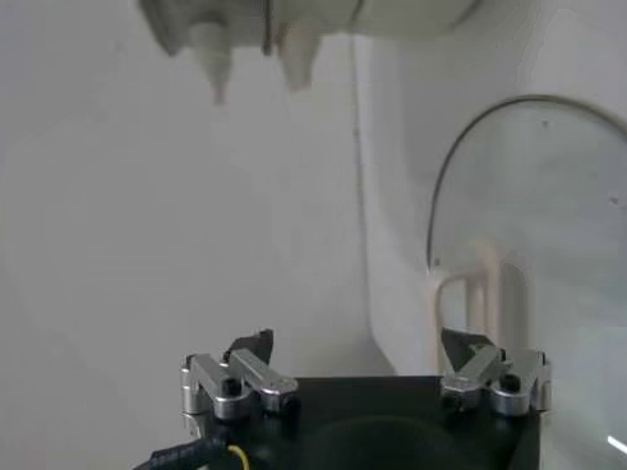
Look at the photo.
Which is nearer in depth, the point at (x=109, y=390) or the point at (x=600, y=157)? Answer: point at (x=600, y=157)
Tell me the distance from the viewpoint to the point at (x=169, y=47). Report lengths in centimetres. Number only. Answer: 28.5
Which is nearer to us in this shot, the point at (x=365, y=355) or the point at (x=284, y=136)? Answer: point at (x=284, y=136)
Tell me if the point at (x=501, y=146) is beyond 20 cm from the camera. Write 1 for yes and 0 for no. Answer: 1
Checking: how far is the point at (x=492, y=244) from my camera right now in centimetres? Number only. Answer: 30.7
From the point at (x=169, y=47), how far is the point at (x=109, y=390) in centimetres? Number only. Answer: 56.2
